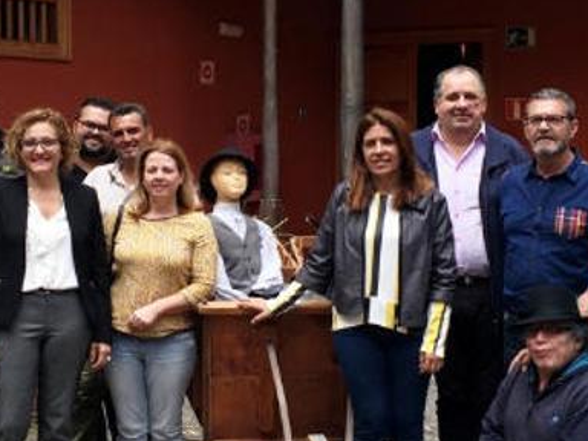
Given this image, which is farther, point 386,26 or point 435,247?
point 386,26

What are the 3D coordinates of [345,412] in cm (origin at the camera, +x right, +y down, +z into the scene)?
(20, 75, 439)

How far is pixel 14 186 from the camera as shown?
4196 mm

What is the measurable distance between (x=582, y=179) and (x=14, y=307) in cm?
215

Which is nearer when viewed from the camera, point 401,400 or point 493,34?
point 401,400

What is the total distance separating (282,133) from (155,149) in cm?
756

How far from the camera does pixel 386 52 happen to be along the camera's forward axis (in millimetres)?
12220

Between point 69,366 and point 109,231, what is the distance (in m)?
0.55

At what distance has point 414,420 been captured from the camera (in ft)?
13.3

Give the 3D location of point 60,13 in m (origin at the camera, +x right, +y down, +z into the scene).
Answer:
(-1.94, -1.72, 9.23)

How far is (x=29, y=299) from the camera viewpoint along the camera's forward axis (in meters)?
4.16

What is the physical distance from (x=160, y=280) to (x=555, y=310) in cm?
155

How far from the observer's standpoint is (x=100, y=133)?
5.13m

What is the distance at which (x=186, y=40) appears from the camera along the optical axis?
10.6 m

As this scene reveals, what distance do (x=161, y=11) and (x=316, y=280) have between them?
21.7ft

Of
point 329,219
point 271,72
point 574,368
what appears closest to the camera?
point 574,368

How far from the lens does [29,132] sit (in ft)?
13.7

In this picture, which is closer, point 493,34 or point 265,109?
point 265,109

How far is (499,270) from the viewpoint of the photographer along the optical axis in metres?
4.32

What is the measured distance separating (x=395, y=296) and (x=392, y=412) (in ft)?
1.45

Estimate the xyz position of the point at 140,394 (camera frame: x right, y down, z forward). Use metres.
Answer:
(-0.61, 0.68, 4.40)

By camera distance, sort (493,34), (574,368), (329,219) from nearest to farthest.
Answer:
(574,368), (329,219), (493,34)

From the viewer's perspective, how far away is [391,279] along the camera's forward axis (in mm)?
3975
